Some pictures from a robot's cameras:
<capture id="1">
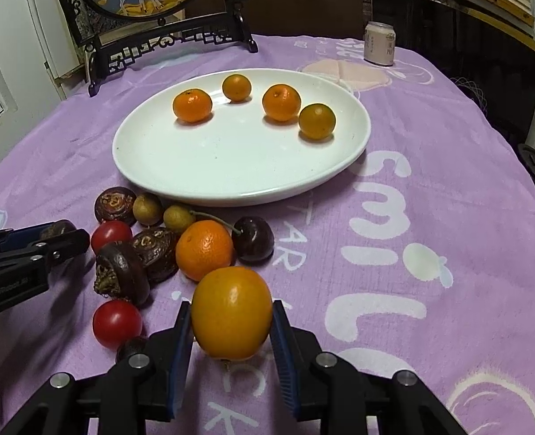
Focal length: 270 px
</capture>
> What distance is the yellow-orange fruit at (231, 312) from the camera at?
Around 9.6 cm.
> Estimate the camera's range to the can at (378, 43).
The depth is 43.3 cm.
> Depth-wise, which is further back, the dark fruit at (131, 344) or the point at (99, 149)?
The point at (99, 149) is deeper.
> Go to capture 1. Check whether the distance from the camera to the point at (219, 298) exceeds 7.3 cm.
Yes
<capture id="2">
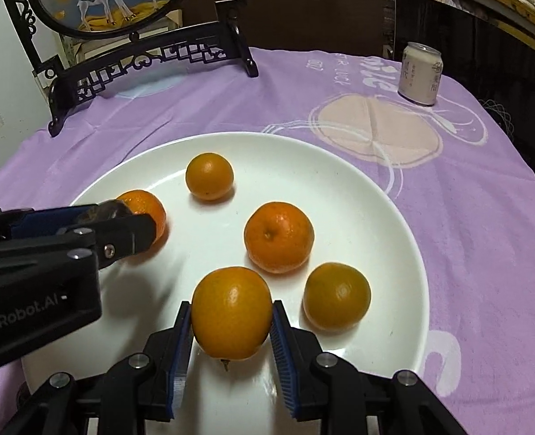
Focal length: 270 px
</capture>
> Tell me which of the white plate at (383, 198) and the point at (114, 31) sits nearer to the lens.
I'd say the white plate at (383, 198).
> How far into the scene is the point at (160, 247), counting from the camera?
18.4 cm, roughly.
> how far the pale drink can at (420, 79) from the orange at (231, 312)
Estimated: 40.8 cm.
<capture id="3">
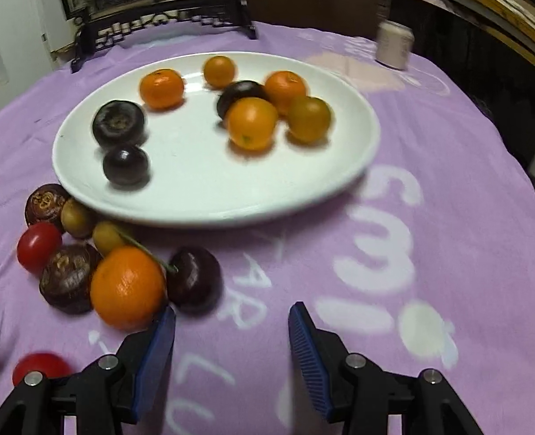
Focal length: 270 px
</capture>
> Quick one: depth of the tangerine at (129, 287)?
The tangerine at (129, 287) sits about 10.0 cm away.
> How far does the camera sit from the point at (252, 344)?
I'd estimate 11.5 cm.
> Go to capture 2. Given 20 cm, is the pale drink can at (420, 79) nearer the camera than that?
No
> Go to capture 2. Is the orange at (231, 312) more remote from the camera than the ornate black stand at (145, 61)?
No
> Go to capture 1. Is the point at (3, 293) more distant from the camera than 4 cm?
Yes
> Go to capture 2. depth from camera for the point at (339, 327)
It's roughly 12.6 cm from the lens.
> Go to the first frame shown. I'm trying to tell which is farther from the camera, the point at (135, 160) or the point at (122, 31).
The point at (122, 31) is farther.
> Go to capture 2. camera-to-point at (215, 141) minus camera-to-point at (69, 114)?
Approximately -19.2 cm.
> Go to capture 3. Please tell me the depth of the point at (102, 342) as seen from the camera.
10.7 cm.
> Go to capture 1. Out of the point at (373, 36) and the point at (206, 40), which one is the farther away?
The point at (206, 40), I'd say.
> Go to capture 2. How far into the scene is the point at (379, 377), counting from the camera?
Estimated at 7.1 cm.
